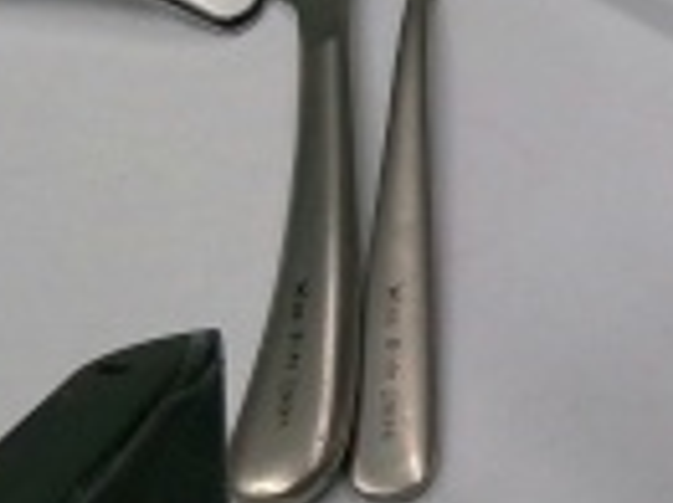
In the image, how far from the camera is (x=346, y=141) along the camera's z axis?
0.211 meters

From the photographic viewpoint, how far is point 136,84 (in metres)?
0.243

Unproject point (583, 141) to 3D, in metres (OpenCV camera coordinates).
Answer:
(0.046, -0.020, 0.203)

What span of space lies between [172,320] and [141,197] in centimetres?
3.4

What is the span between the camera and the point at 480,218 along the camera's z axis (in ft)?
0.638

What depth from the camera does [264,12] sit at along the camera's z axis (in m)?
0.254

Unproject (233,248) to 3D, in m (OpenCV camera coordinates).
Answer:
(-0.017, 0.000, 0.202)

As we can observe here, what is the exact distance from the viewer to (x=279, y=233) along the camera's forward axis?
0.662 ft

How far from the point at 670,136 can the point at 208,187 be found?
86 mm

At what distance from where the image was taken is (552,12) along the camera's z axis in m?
0.234

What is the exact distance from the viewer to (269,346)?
0.180 meters

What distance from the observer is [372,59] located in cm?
23.3

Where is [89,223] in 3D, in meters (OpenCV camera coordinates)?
(-0.044, -0.005, 0.215)

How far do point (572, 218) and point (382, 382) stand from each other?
46 millimetres

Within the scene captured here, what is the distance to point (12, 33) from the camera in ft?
0.880
